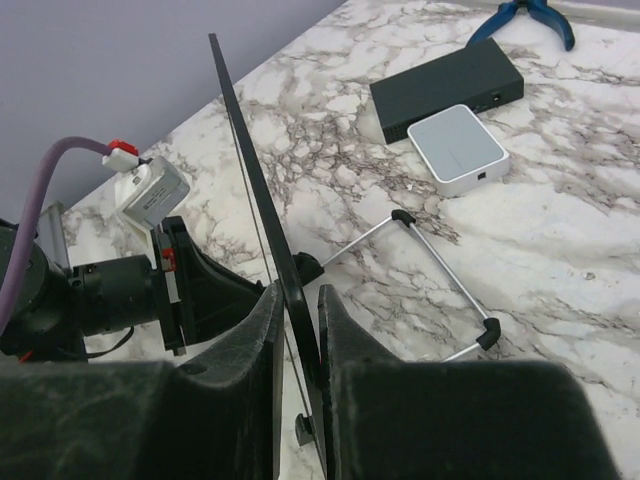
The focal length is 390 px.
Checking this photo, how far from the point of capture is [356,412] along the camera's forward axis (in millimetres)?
32

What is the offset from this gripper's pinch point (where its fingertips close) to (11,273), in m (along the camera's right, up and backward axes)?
(-0.161, 0.003, -0.058)

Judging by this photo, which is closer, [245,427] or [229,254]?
[245,427]

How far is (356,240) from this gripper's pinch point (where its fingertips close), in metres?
0.26

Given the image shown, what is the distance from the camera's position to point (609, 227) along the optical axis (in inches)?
12.35

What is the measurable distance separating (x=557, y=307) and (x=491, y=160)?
0.489 feet

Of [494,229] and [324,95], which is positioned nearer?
[494,229]

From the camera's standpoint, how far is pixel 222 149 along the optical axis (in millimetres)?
604

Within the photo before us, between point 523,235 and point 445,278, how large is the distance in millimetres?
77

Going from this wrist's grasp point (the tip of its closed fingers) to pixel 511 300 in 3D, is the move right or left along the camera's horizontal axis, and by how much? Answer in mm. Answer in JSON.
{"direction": "right", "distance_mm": 155}

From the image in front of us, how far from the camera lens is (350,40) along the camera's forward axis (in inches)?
25.82

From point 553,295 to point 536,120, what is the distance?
0.20 m

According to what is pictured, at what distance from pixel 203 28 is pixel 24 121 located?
1.081ft

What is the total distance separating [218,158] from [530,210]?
43.2 cm

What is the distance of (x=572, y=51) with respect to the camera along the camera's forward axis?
1.463 ft

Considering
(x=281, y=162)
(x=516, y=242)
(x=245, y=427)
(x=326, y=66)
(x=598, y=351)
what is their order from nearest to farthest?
1. (x=245, y=427)
2. (x=598, y=351)
3. (x=516, y=242)
4. (x=281, y=162)
5. (x=326, y=66)

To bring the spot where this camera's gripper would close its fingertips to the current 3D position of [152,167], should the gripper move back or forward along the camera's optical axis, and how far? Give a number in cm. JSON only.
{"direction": "forward", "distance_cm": 12.4}

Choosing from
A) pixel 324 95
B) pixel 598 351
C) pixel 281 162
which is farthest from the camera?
pixel 324 95

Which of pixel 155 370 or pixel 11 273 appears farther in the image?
pixel 11 273

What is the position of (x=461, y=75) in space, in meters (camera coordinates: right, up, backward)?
(0.161, 0.195, -0.453)

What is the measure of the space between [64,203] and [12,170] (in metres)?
0.09

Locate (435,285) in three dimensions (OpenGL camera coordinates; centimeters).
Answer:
(9.8, -3.7, -34.1)

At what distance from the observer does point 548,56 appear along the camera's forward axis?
0.46 metres

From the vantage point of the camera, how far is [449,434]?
0.101 feet

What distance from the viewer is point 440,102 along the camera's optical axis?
1.445 feet

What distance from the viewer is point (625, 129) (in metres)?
0.36

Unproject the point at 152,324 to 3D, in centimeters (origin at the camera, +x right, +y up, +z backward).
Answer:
(-19.3, -9.2, -44.0)
